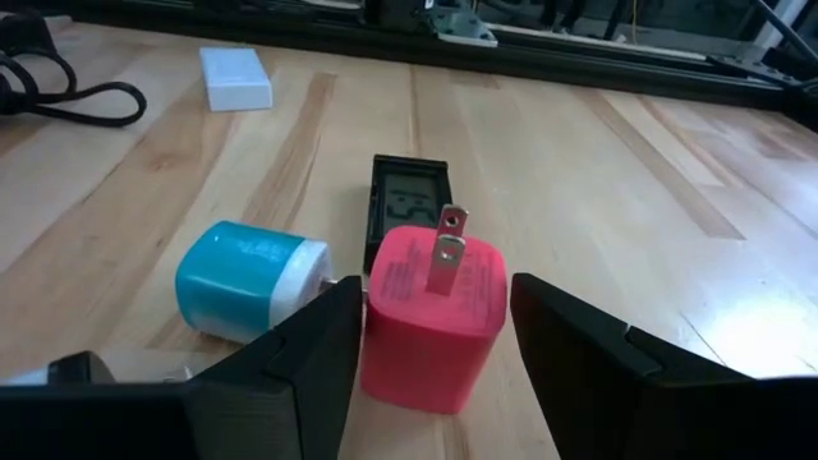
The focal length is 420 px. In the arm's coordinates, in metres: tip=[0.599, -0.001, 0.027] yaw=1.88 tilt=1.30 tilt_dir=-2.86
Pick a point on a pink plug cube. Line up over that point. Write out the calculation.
Pink plug cube: pixel (432, 317)
Spot straight below the gripper: (448, 297)
Error right in the image ≈ -0.006 m
Error up in the image ≈ -0.012 m
Image right, in the arm's axes = (cos(yaw), sin(yaw)) = (cos(1.88), sin(1.88)) = (-0.304, 0.953)
Image up, in the arm's axes = (-sin(yaw), cos(yaw)) = (-0.953, -0.304)
Move = error right × image right + error up × image up = -0.006 × (-0.304, 0.953) + (-0.012) × (-0.953, -0.304) = (0.013, -0.002) m
Target = tip + move = (0.599, -0.001) + (0.013, -0.002) = (0.612, -0.003) m
Distance to move = √(0.013² + (-0.002)²) = 0.013 m
Already lined up (within 0.02 m)? 0.013 < 0.02, so yes
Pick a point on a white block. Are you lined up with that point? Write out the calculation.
White block: pixel (237, 78)
Spot straight below the gripper: (448, 297)
Error right in the image ≈ -0.108 m
Error up in the image ≈ 0.164 m
Image right, in the arm's axes = (cos(yaw), sin(yaw)) = (cos(1.88), sin(1.88)) = (-0.304, 0.953)
Image up, in the arm's axes = (-sin(yaw), cos(yaw)) = (-0.953, -0.304)
Move = error right × image right + error up × image up = -0.108 × (-0.304, 0.953) + 0.164 × (-0.953, -0.304) = (-0.123, -0.153) m
Target = tip + move = (0.599, -0.001) + (-0.123, -0.153) = (0.476, -0.154) m
Distance to move = √((-0.123)² + (-0.153)²) = 0.196 m
Lined up (within 0.02 m)? 0.196 ≥ 0.02, so no
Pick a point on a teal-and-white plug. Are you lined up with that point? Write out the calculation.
Teal-and-white plug: pixel (249, 281)
Spot straight below the gripper: (448, 297)
Error right in the image ≈ -0.052 m
Error up in the image ≈ 0.002 m
Image right, in the arm's axes = (cos(yaw), sin(yaw)) = (cos(1.88), sin(1.88)) = (-0.304, 0.953)
Image up, in the arm's axes = (-sin(yaw), cos(yaw)) = (-0.953, -0.304)
Move = error right × image right + error up × image up = -0.052 × (-0.304, 0.953) + 0.002 × (-0.953, -0.304) = (0.014, -0.050) m
Target = tip + move = (0.599, -0.001) + (0.014, -0.050) = (0.613, -0.051) m
Distance to move = √(0.014² + (-0.050)²) = 0.052 m
Lined up (within 0.02 m)? 0.052 ≥ 0.02, so no
